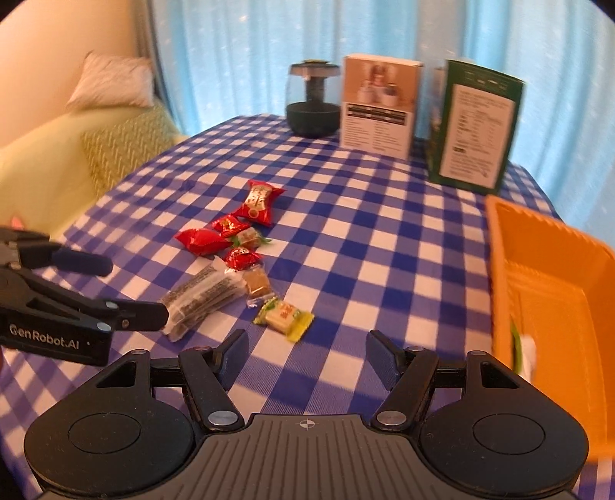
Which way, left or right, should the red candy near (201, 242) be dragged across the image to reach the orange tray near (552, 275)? right
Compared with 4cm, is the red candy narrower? yes
